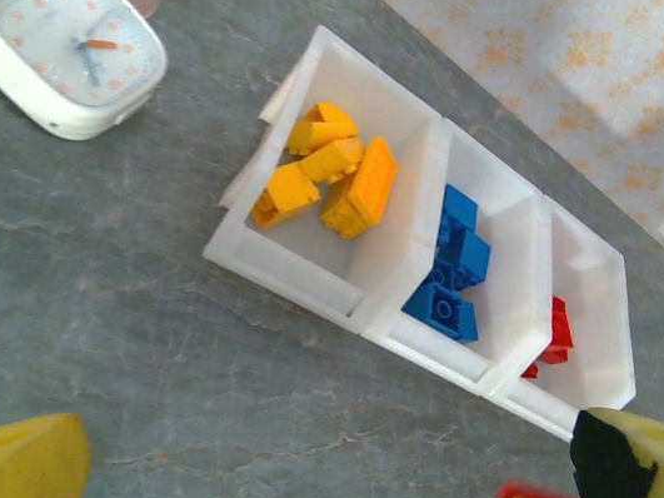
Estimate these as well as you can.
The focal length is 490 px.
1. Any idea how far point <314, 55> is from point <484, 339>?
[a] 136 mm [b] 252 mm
[b]
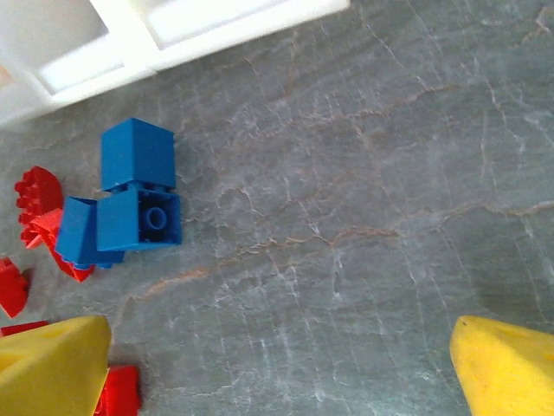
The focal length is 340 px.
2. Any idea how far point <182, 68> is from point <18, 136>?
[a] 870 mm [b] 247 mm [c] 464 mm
[b]
